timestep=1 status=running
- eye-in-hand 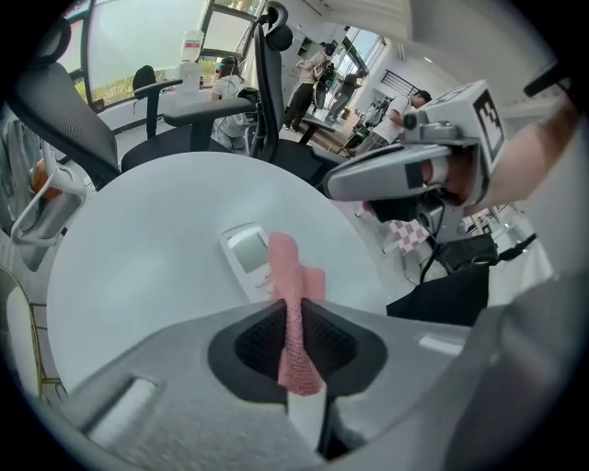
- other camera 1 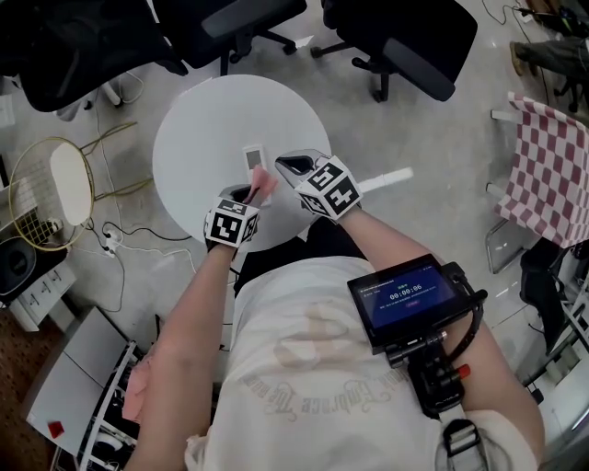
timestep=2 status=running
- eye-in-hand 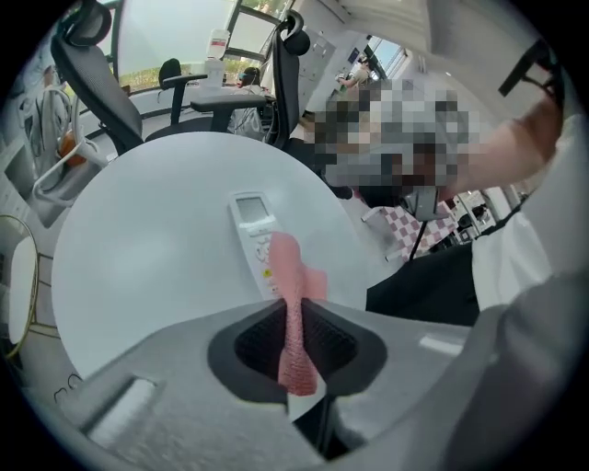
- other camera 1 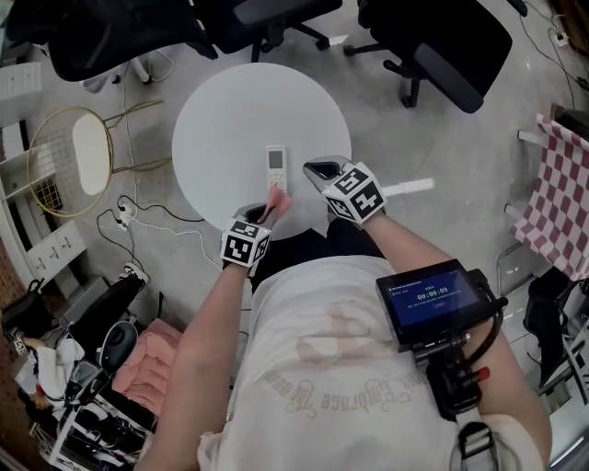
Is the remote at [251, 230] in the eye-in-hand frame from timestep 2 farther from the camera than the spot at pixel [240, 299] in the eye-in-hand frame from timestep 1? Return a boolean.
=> True
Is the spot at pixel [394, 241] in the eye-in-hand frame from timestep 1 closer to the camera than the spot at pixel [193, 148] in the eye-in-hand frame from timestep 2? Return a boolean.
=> False
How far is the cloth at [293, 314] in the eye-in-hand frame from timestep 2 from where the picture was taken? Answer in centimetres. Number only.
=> 9.8
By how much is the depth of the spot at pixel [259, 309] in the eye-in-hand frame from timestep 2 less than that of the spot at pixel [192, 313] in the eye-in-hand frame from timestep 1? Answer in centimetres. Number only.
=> 2.2
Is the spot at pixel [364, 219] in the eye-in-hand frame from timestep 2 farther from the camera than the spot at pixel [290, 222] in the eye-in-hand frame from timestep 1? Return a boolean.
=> True
